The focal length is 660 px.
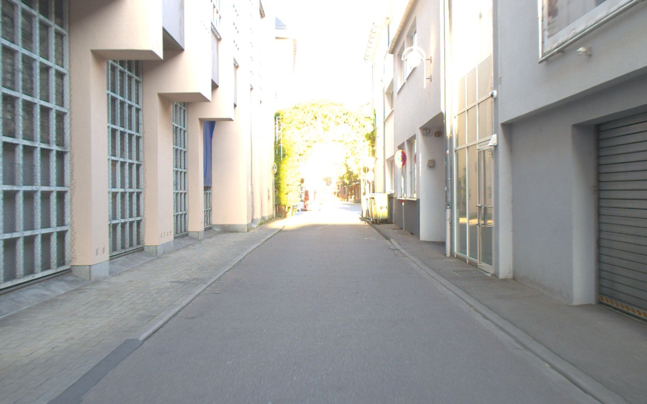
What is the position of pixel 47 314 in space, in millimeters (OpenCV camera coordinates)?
(-3379, 1310, 8109)

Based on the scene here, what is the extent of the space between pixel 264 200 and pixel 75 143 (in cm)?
2368

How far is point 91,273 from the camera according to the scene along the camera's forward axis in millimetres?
10831

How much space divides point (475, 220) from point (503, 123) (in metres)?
3.00

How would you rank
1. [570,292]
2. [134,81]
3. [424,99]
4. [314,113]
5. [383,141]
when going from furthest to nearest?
[314,113]
[383,141]
[424,99]
[134,81]
[570,292]

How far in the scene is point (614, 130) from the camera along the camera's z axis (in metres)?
8.52

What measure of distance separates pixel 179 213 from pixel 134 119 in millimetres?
4844

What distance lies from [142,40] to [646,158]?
25.3 ft

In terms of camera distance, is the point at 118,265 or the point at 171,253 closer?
the point at 118,265

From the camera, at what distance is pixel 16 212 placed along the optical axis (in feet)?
29.3

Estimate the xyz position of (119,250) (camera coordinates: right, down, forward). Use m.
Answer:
(-4.12, 0.94, 13.39)

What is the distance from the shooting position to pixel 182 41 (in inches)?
584

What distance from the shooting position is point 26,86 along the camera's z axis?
368 inches

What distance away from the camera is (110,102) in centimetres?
1282

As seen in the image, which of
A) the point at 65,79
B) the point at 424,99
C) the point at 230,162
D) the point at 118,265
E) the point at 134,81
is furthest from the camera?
the point at 230,162

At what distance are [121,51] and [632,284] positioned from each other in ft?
27.3

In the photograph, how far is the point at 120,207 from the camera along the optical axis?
13401mm

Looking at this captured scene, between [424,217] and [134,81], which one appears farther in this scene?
[424,217]

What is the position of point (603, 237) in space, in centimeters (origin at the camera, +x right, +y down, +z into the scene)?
(371, 45, 869)

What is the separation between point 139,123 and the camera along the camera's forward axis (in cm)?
1508

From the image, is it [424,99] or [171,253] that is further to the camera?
[424,99]

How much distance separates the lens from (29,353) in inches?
242

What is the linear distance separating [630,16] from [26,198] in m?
7.99
